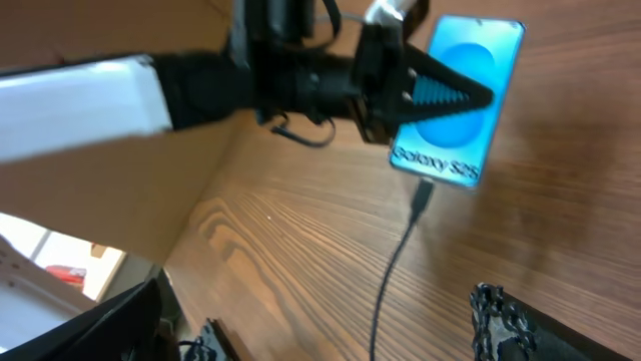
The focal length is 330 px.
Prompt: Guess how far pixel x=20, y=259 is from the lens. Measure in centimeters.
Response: The camera is 28.7 cm from pixel x=20, y=259.

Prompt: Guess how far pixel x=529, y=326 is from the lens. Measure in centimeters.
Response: The camera is 7.0 cm from pixel x=529, y=326.

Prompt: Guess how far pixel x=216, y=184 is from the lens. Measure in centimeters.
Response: The camera is 85.9 cm from pixel x=216, y=184.

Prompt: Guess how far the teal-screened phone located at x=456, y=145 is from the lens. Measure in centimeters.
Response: The camera is 24.5 cm from the teal-screened phone located at x=456, y=145.

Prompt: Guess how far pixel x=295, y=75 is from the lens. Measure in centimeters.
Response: The camera is 27.5 cm from pixel x=295, y=75.

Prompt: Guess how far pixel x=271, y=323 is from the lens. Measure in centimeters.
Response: The camera is 46.1 cm from pixel x=271, y=323.

